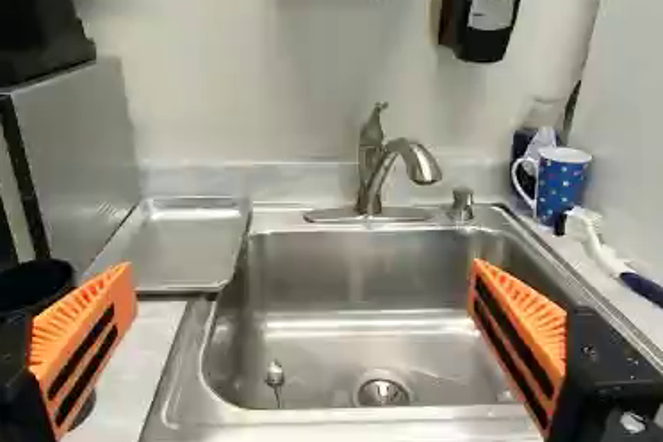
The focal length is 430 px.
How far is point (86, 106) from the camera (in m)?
0.668
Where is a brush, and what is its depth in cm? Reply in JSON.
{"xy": [640, 282], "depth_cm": 63.8}
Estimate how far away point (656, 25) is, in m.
0.661
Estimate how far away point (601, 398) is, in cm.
10.9
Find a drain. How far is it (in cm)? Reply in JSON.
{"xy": [380, 392], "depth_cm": 74.6}
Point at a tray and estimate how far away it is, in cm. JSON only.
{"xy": [184, 243], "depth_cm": 79.6}
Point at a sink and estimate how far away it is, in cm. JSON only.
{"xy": [309, 337], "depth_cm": 84.3}
